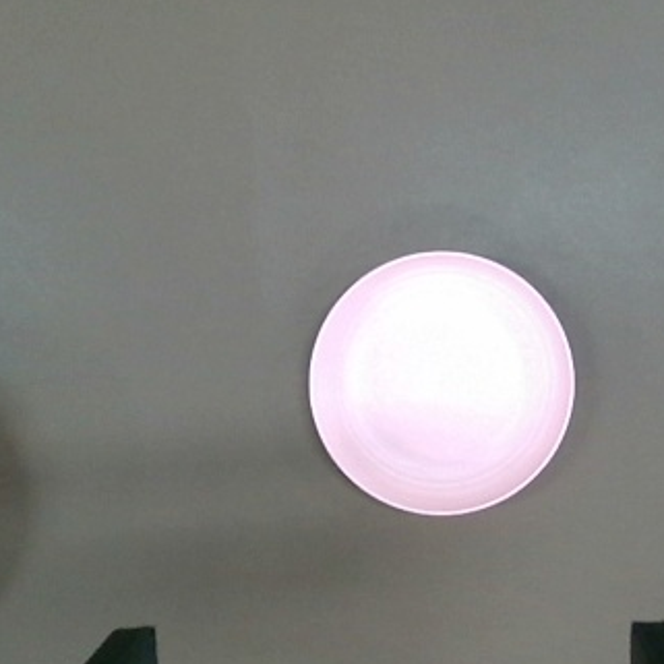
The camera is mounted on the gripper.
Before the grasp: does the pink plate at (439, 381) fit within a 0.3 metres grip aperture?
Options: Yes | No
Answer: Yes
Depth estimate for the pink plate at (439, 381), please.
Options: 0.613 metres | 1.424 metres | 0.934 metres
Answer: 0.613 metres
